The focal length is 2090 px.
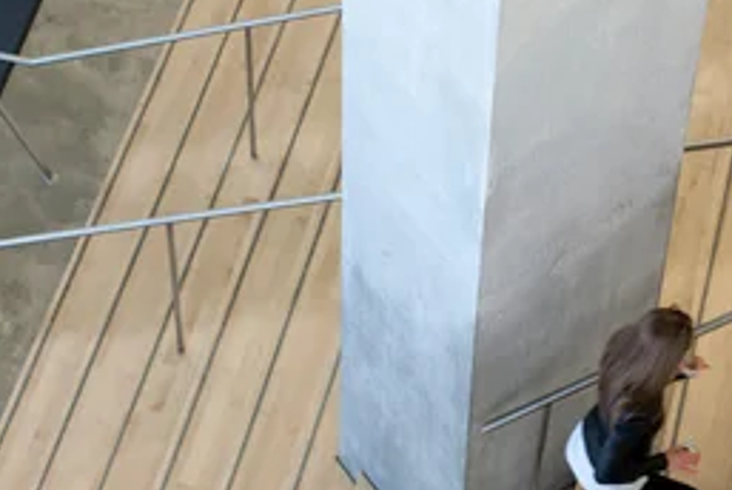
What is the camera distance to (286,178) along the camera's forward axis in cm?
617

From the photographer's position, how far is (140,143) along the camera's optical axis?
249 inches

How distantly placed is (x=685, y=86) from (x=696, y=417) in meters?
1.33

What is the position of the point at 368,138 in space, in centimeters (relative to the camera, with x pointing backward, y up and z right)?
(-444, 23, 1)

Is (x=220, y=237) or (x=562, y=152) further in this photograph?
(x=220, y=237)

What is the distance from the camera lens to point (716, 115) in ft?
19.7

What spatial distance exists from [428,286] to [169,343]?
146 centimetres

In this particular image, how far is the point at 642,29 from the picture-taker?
4038 mm

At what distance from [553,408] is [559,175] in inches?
36.2

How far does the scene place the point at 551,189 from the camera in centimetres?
422

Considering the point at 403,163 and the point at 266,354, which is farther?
the point at 266,354

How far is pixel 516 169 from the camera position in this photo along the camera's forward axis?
407 centimetres

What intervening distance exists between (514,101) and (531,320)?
79cm

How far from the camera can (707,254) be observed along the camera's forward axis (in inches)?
224

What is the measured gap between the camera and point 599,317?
4.76 metres

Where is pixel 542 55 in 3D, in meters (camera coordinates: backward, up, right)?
(-3.85, 0.35, 0.33)

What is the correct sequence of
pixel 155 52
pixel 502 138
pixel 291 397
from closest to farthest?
pixel 502 138, pixel 291 397, pixel 155 52

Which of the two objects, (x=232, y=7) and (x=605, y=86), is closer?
(x=605, y=86)

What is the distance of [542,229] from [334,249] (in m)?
1.73

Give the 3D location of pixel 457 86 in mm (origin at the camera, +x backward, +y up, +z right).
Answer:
(-3944, 298, 172)

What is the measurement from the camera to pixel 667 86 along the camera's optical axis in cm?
428

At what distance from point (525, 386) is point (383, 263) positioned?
44 centimetres

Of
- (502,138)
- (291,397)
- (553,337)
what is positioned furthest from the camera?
(291,397)
